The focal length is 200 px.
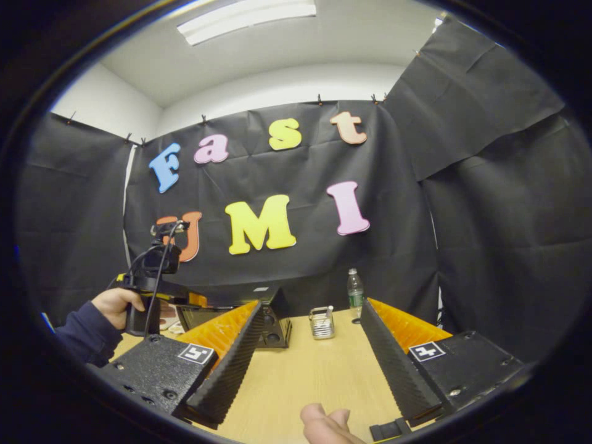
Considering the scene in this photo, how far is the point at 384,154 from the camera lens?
3.365ft

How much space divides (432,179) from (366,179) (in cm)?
37.0

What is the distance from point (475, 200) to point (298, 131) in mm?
1065

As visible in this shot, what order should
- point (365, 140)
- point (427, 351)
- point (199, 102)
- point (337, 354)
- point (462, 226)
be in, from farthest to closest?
point (199, 102) → point (365, 140) → point (462, 226) → point (337, 354) → point (427, 351)

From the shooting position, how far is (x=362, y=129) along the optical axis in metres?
1.070

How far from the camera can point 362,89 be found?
1221mm

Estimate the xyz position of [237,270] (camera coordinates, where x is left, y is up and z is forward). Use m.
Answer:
(0.311, -0.285, 0.978)

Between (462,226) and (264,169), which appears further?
(264,169)

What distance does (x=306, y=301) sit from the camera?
3.040 feet

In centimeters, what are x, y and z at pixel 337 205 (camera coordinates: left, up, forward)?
(-21.4, 9.6, 100.3)

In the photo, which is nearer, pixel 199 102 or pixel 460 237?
pixel 460 237

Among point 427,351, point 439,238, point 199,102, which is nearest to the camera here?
point 427,351

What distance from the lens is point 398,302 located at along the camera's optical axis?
87.4cm

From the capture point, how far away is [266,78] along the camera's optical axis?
1.467 meters

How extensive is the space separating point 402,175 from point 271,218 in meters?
0.785

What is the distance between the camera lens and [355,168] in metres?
1.026

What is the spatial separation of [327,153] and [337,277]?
770 mm

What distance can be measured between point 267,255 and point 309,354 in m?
0.608

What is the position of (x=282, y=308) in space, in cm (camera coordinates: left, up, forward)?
(5.4, -35.3, 65.0)

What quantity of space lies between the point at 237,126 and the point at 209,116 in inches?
13.52

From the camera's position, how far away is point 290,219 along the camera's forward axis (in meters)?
1.026

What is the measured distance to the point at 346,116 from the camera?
1.099 metres

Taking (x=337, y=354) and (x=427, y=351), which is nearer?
(x=427, y=351)
